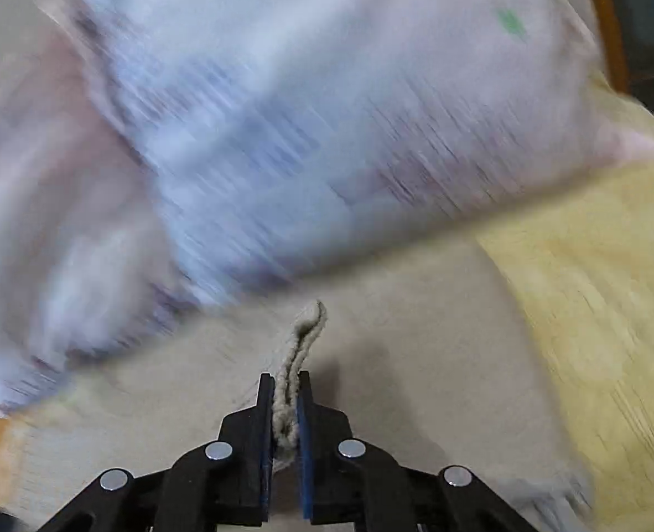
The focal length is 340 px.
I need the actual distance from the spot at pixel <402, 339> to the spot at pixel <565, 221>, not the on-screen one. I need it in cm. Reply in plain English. In the real scene, the spot at pixel <402, 339> and the spot at pixel <565, 221> are separated by 16.0 centimetres, point to point.
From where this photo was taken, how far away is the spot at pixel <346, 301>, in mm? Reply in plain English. From the lens, the spot at pixel <346, 301> is about 235 millimetres away.
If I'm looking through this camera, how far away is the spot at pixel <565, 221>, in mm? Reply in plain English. Relative to the camera, the spot at pixel <565, 221> sits at a depth of 212 millimetres.
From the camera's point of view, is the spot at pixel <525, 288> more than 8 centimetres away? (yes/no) yes
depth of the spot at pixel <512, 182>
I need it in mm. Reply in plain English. From the lens, the spot at pixel <512, 182> is about 223 millimetres away.
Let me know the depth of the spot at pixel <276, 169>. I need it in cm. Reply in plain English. Looking through the camera, the spot at pixel <276, 169> is about 22.5 centimetres away.
